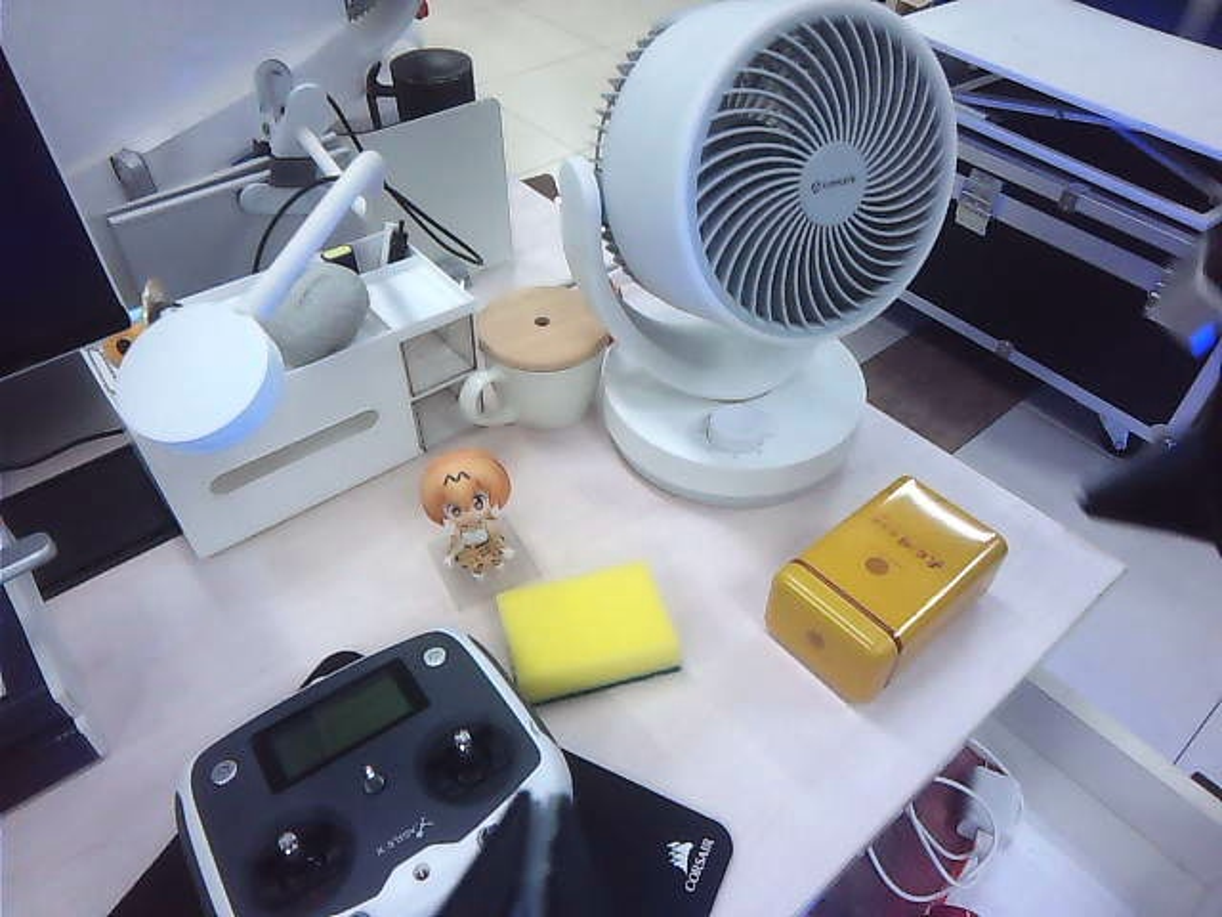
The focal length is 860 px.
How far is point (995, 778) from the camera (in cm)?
65.6
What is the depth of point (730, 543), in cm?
62.3
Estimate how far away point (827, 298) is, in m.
0.535
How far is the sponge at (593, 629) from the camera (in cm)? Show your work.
True size ≈ 9.9 cm
Edges: (511, 650), (666, 612)
Size in pixels = √((666 − 511)² + (650 − 612)²) = 160 px
Distance from the camera = focal length × true size ÷ size in pixels = 860 × 9.9 ÷ 160 = 53.2 cm
